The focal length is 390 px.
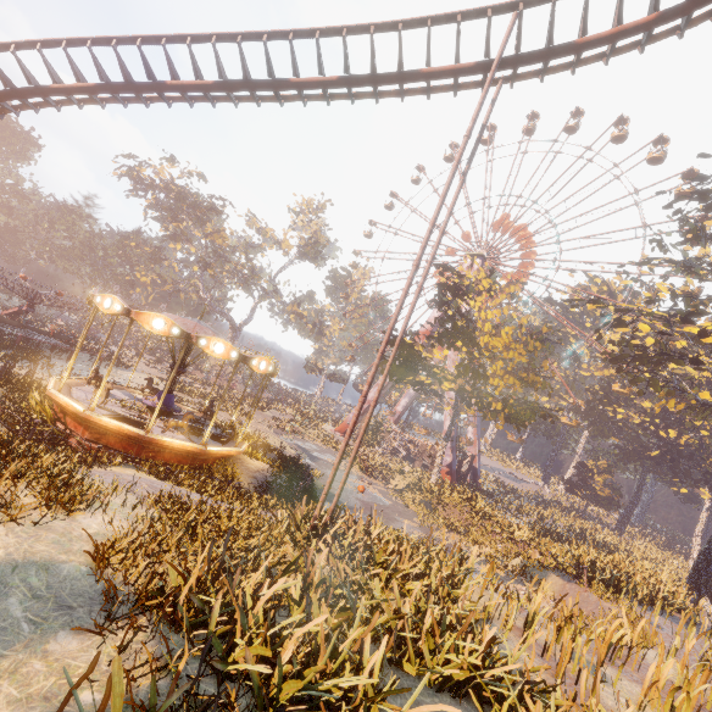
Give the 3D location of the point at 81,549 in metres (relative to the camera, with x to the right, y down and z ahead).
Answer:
(-4.24, 2.99, 5.85)

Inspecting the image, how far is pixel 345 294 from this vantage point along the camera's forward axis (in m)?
61.9

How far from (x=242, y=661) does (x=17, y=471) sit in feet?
17.5

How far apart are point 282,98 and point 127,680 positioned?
17251mm

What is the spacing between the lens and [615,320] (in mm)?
28544

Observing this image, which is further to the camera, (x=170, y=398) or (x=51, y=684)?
(x=170, y=398)

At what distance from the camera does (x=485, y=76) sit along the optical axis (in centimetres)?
1301

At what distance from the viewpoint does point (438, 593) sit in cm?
880

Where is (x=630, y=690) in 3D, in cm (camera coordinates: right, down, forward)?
(612, 746, 875)

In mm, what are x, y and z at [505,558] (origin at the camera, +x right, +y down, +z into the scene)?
(7547, 10294, 19808)

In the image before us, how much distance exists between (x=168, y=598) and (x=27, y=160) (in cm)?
9221

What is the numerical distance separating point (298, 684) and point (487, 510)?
2747cm

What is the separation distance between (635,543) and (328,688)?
58.0 meters

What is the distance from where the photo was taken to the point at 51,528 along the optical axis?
606 cm

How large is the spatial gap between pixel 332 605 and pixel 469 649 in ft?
7.75

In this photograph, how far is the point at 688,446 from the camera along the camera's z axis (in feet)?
148

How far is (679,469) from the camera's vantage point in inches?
1789

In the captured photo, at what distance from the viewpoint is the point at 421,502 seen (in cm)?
2843

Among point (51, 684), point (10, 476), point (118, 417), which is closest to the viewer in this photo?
point (51, 684)

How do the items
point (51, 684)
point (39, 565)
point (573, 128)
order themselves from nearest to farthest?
point (51, 684) → point (39, 565) → point (573, 128)

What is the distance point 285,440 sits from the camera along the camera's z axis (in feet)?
106

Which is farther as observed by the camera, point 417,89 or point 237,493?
point 417,89
